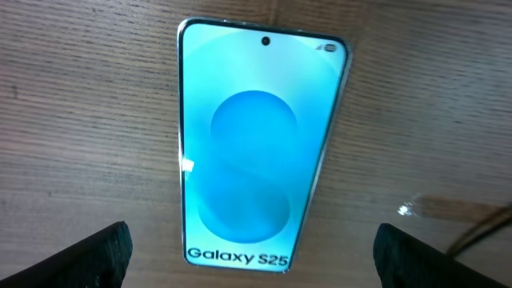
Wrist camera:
Is the phone small enough across to fit a 3 cm opening? Return a boolean.
Answer:
false
the depth at the phone? A rough figure will do.
Answer:
11 cm
